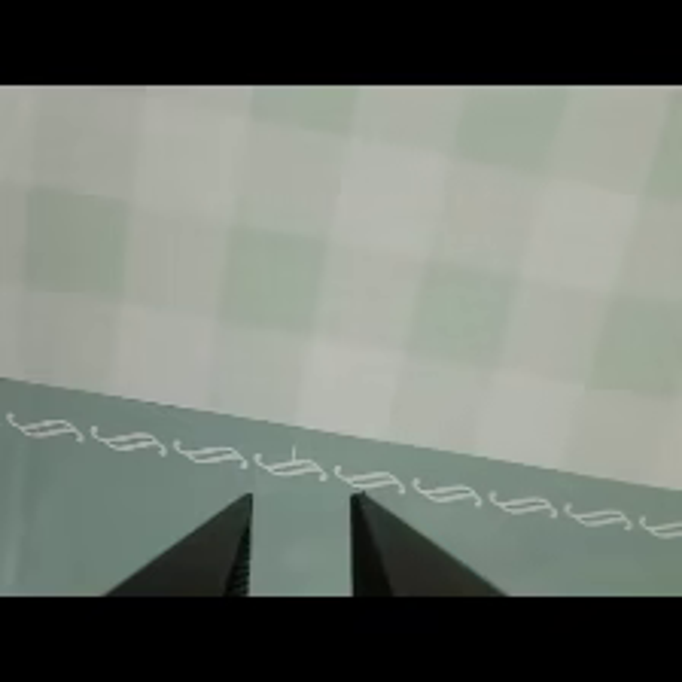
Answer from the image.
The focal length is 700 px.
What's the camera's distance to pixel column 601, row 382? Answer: Roughly 11.8 in
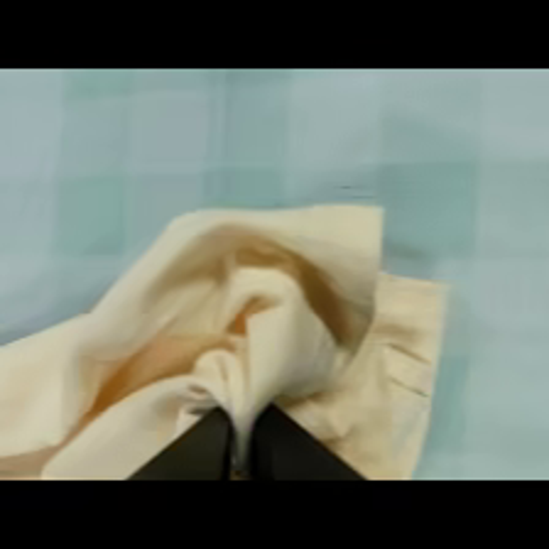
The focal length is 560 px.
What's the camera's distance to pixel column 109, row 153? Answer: Roughly 10.7 in
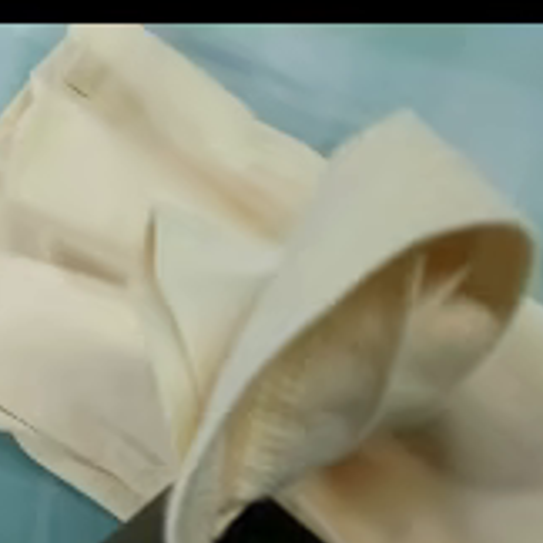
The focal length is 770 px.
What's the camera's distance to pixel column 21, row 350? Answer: Roughly 12.9 in
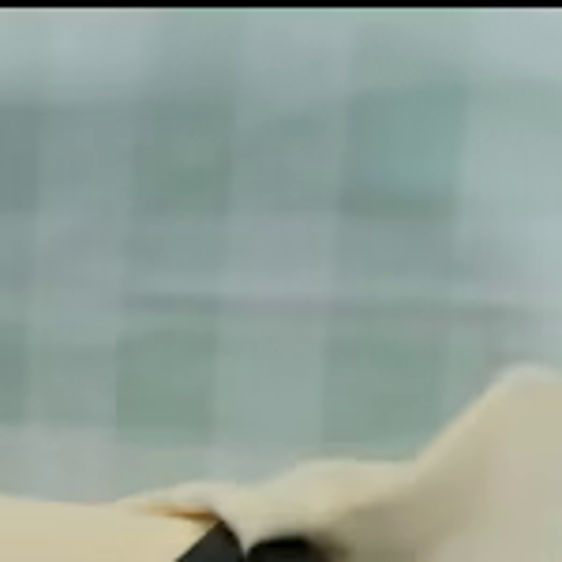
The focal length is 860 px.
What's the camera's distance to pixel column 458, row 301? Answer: Roughly 11.0 in
